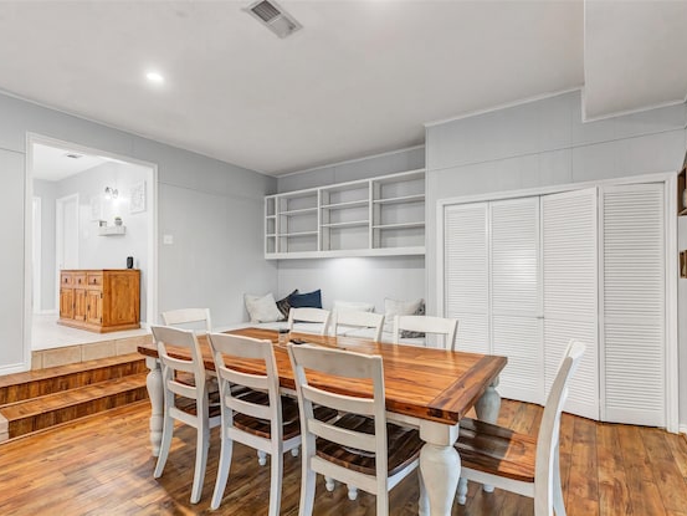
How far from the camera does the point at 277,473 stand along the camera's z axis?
6.16 feet

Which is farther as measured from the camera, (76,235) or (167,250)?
(76,235)

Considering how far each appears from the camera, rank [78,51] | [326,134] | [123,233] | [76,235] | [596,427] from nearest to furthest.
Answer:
[78,51] < [596,427] < [326,134] < [123,233] < [76,235]

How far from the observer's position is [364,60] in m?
2.90

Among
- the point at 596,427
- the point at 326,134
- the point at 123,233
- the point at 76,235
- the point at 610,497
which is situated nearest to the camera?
the point at 610,497

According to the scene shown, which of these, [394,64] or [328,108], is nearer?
[394,64]

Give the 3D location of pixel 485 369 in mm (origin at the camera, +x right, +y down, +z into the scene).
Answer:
(722, 573, 2056)

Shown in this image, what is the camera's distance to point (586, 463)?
2.63 meters

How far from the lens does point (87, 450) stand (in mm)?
2698

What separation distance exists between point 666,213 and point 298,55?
9.93ft

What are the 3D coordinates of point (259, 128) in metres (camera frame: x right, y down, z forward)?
(-0.92, -1.41, 4.25)

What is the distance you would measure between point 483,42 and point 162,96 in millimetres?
2640

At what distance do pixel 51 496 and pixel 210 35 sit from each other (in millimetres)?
2924

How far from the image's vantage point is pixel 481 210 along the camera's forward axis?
3921 millimetres

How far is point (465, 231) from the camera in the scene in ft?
13.2

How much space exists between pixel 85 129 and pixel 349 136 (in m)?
2.78

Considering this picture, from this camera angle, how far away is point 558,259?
3551mm

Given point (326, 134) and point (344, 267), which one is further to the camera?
point (344, 267)

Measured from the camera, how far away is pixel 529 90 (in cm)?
347

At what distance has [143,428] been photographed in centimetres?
309

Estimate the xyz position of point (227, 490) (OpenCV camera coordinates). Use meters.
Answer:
(-0.66, 1.32, 2.22)

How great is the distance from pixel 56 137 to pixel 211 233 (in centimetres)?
205

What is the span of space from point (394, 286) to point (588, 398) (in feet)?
7.86
